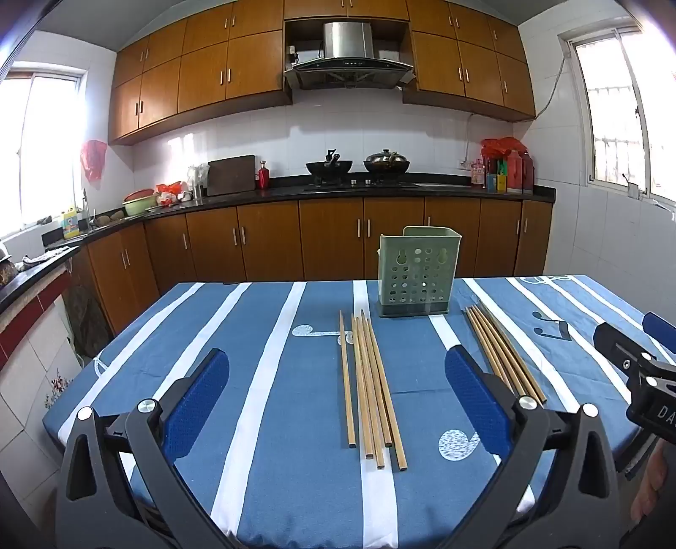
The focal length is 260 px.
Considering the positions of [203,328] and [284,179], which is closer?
[203,328]

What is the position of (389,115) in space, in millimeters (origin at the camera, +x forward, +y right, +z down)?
(1799, 420, -1285)

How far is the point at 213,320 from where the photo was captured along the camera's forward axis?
44.3cm

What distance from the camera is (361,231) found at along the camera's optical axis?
156.0 centimetres

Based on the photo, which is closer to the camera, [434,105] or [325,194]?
[325,194]

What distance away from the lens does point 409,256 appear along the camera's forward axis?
400mm

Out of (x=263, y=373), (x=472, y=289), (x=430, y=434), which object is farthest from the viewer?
(x=472, y=289)

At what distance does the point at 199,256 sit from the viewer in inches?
61.95

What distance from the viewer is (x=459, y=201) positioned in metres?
1.50

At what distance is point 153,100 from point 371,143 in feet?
6.00

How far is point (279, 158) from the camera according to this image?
6.246ft

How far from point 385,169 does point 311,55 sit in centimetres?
120.6

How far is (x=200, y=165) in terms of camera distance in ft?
5.90

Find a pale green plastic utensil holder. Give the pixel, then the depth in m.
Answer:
(416, 274), 0.416 m

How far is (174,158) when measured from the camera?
72.33 inches

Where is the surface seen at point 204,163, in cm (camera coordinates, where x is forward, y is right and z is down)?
(184.4, -111.1, -93.0)

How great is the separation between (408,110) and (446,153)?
487mm

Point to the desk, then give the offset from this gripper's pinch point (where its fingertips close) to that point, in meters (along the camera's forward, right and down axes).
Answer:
(270, 380), offset (0.177, -0.085, 0.101)

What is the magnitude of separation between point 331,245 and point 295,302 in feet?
3.62
